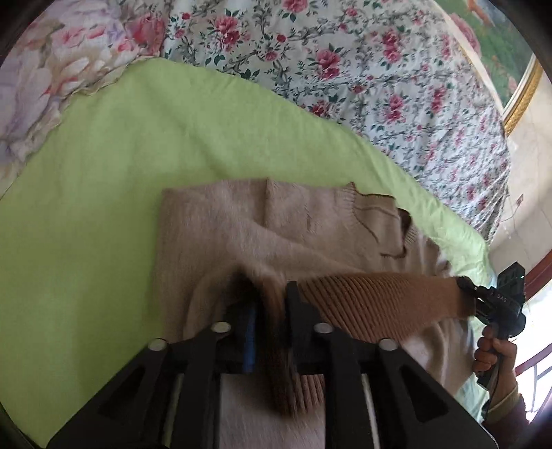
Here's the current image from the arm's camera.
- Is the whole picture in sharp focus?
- No, the picture is somewhat blurry, especially the dark gripper fingers at the bottom.
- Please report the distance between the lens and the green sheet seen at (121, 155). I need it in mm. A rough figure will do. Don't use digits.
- One hundred forty-two millimetres.
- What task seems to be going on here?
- Folding or handling a garment on a bed
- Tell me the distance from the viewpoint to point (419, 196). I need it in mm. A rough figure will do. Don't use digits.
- Three hundred fifty-two millimetres.
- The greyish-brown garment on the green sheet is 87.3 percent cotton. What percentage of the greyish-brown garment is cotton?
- 87.3 percent
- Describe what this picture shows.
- A dark gripper reaches toward a greyish-brown garment with a brown section lying on a green sheet, with floral-patterned fabric behind it and a hand holding a dark device at the right.
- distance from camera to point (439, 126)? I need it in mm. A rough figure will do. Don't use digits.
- Two hundred seventy-five millimetres.
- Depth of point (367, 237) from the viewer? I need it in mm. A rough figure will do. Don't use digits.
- Two hundred twenty-one millimetres.
